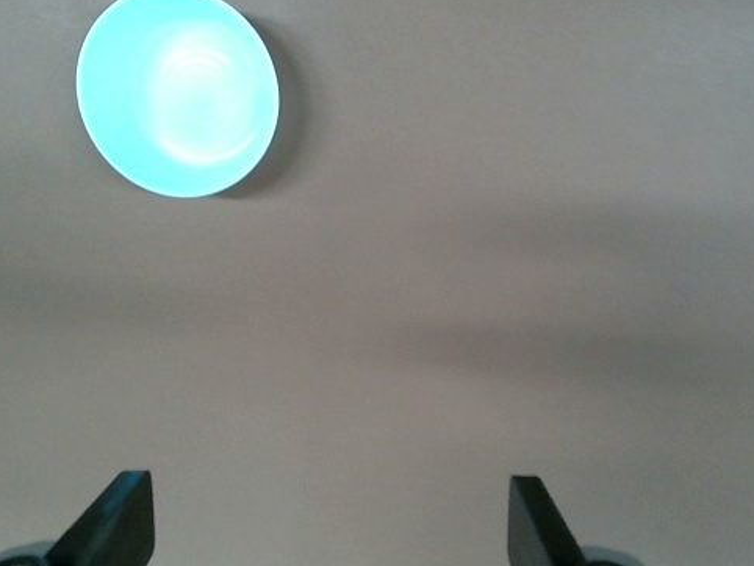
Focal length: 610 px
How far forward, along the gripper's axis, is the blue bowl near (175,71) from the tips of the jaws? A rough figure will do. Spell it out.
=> Nine inches.
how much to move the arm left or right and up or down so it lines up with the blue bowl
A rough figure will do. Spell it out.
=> Left by five inches; up by six inches.
